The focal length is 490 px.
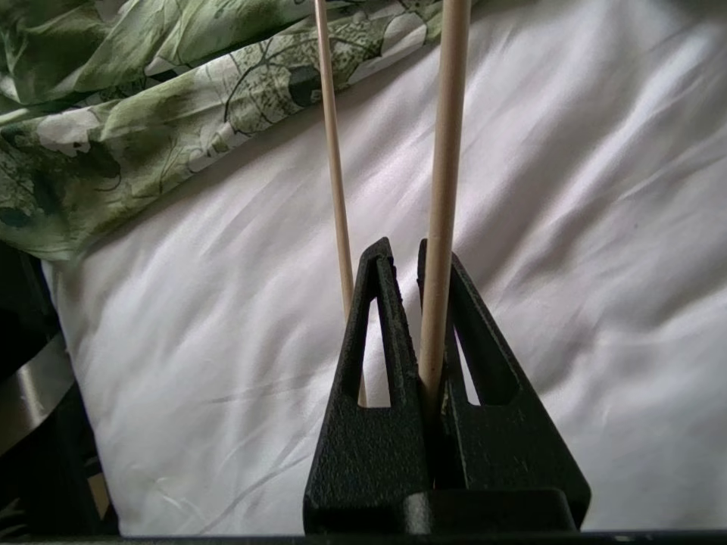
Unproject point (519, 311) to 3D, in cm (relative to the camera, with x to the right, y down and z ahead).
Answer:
(6.2, 1.5, 19.2)

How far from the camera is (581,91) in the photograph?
0.192 metres

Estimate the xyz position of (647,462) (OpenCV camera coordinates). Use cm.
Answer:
(9.7, 6.5, 16.3)

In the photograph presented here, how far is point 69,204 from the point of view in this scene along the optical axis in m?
0.346

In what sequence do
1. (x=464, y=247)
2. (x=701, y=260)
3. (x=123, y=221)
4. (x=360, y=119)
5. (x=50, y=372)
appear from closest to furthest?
1. (x=701, y=260)
2. (x=464, y=247)
3. (x=360, y=119)
4. (x=123, y=221)
5. (x=50, y=372)

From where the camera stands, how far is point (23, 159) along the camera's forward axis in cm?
33.9

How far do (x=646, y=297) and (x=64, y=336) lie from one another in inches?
15.81

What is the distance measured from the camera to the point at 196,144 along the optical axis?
0.284 metres

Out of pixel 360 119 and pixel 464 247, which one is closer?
pixel 464 247

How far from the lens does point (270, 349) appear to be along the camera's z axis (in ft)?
0.825

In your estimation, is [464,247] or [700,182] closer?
[700,182]

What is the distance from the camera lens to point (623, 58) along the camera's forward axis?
7.30 inches

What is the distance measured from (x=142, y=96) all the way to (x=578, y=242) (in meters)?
0.259

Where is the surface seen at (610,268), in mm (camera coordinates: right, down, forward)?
(92, -2, 178)

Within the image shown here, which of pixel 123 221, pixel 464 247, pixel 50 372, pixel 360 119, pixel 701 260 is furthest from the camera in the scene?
pixel 50 372

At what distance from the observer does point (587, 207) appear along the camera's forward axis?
18.5 cm

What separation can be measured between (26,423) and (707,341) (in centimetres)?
41.6

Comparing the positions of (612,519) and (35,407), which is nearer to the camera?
(612,519)

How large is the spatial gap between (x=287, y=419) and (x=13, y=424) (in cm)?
25.0

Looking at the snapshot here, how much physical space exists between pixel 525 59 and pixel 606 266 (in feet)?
0.314

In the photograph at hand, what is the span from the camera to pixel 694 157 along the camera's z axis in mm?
169

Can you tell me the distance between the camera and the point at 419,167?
0.744 ft

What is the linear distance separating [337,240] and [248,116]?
8.7cm
